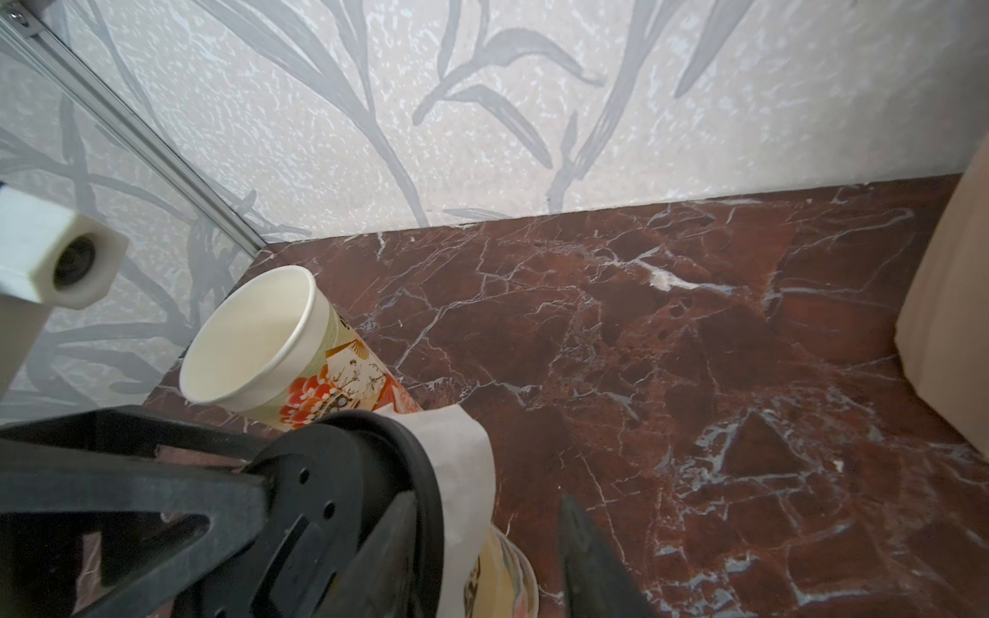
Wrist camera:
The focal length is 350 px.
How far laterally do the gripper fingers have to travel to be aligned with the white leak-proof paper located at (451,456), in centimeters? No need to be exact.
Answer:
Left by 1 cm
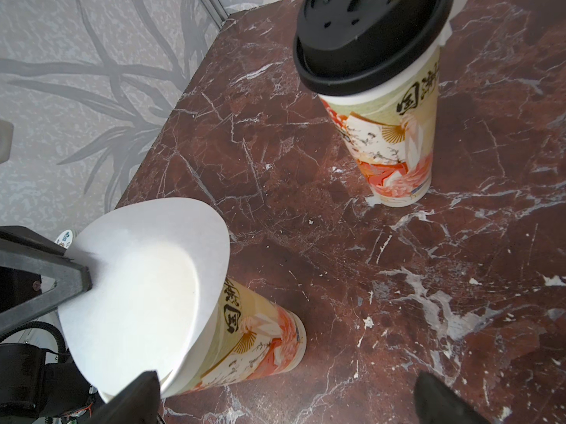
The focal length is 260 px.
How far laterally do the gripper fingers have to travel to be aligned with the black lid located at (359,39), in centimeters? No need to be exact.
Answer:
Right by 4 cm
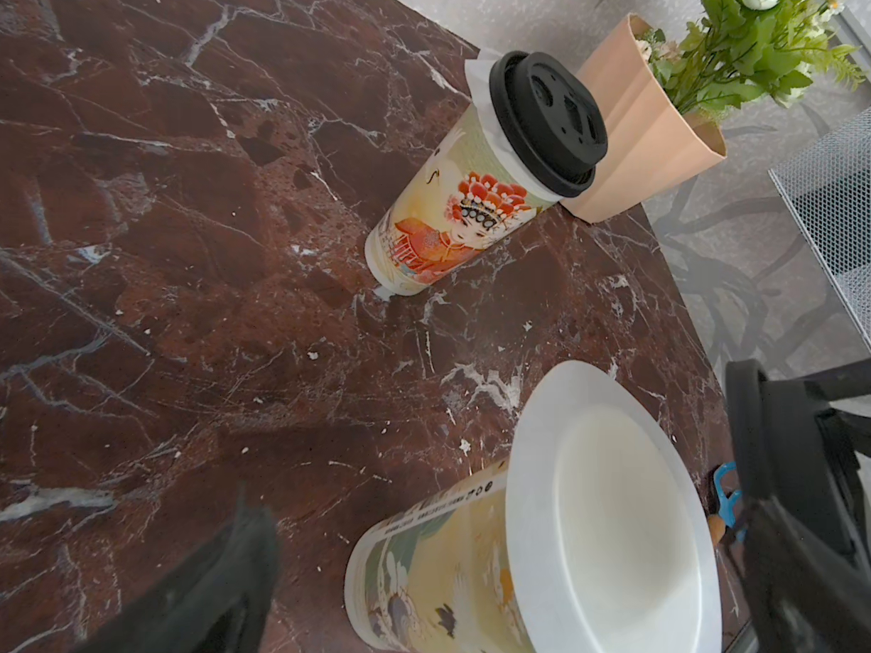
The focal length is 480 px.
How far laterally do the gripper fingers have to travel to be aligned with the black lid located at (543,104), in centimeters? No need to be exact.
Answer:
Right by 2 cm
